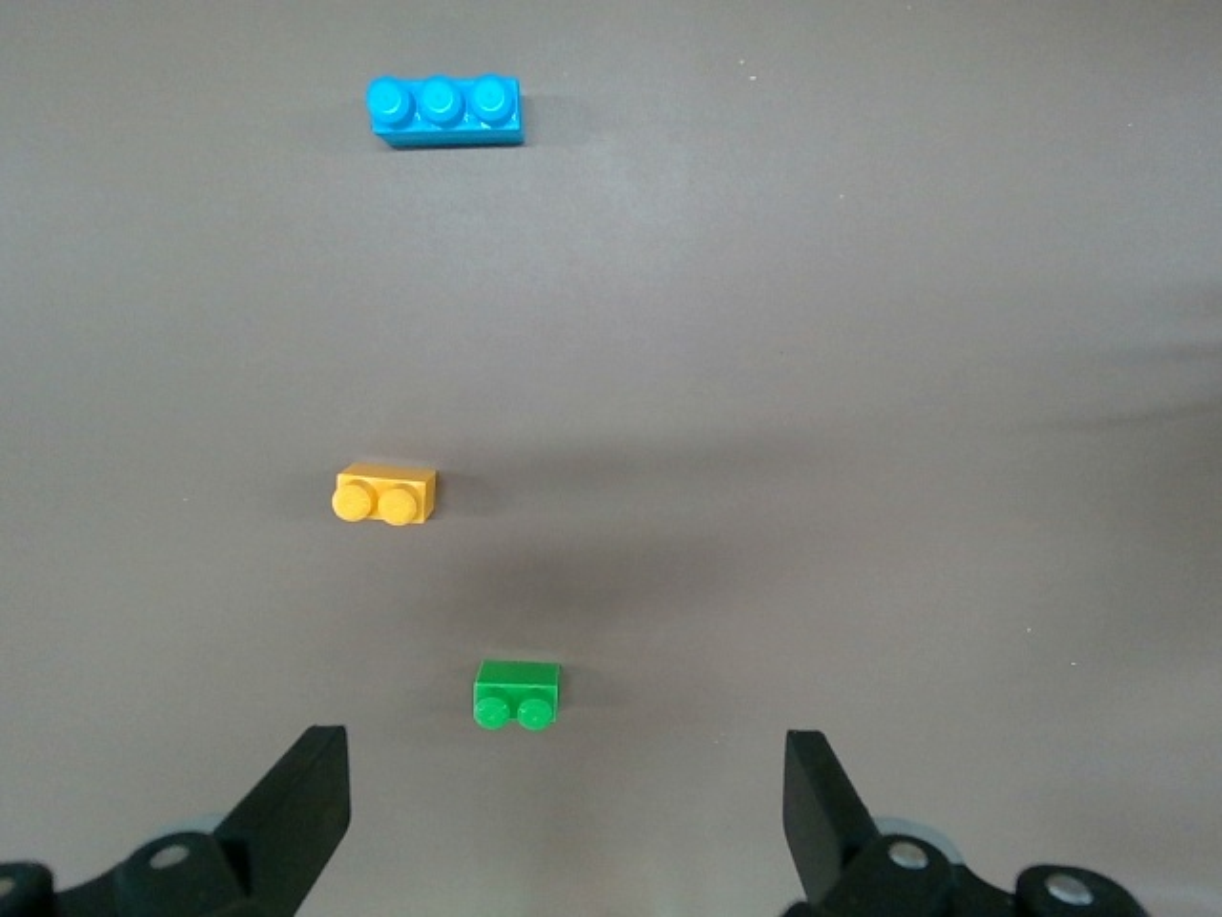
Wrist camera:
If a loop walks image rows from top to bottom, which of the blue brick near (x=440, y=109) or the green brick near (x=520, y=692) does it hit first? the blue brick
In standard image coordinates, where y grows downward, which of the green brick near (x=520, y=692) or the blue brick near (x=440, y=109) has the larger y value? the green brick
